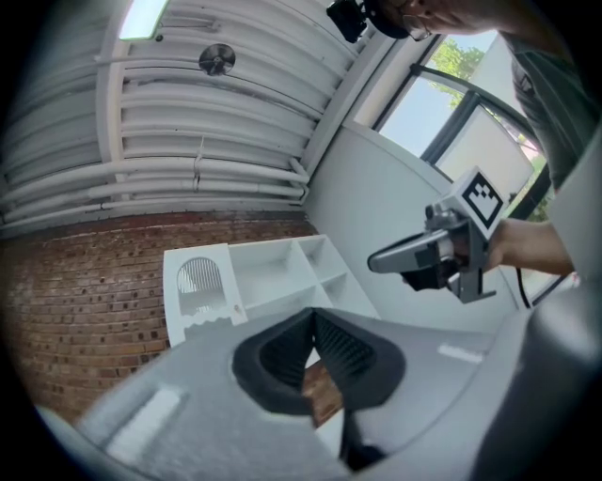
[request] Which is further into the scene, the spot at (x=424, y=250) or the door seen at (x=199, y=287)?
[reply] The door seen at (x=199, y=287) lies farther out.
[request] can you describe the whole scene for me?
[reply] a gripper with dark ribbed fingers points toward a white shelving unit against a brick wall. on the right, a person holds another gripper-like device with a black and white marker on it, near some dark-framed windows. overhead there's a white ceiling with pipes and a bright light.
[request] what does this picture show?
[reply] a wide-angle view from a gripper in a room with a brick wall and a white shelving unit, with a person holding a similar device on the right.
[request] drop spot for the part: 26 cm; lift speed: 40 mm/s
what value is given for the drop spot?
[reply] 26 cm
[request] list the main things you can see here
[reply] white shelving unit, brick wall, windows, ceiling pipes, person, grippers
